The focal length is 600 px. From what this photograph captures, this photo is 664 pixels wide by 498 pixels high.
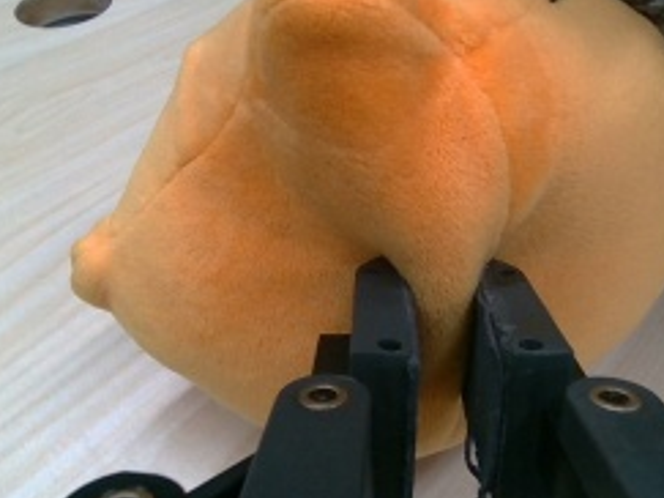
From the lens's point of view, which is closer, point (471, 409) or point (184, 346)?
point (471, 409)

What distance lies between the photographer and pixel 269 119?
0.362 ft

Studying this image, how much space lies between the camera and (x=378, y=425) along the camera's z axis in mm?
76

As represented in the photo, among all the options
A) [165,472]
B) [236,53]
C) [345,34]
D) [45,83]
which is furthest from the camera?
[45,83]

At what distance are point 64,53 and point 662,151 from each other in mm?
288

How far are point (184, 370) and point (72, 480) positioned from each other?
0.065 m

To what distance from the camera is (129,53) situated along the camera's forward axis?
303mm

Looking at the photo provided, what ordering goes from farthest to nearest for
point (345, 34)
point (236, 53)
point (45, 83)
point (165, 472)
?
point (45, 83)
point (165, 472)
point (236, 53)
point (345, 34)

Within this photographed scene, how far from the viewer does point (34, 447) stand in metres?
0.167

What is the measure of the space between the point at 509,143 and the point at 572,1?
0.029 m

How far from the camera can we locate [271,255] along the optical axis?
3.97 inches

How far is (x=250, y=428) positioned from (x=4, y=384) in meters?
0.075

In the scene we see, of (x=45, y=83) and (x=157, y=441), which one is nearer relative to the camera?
(x=157, y=441)

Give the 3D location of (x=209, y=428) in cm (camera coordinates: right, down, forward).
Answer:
(-3.4, 5.0, 16.7)

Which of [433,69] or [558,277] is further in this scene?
[558,277]

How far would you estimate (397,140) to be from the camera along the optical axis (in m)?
0.087

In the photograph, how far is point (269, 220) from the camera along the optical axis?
0.100 metres

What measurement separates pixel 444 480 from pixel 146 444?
8.2cm

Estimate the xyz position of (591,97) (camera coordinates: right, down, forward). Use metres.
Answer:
(0.042, -0.025, 0.094)

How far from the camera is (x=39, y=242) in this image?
21.9cm

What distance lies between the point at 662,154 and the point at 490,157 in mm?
41

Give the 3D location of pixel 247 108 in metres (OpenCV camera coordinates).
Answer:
(-0.015, -0.026, 0.112)

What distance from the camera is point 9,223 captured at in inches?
8.93
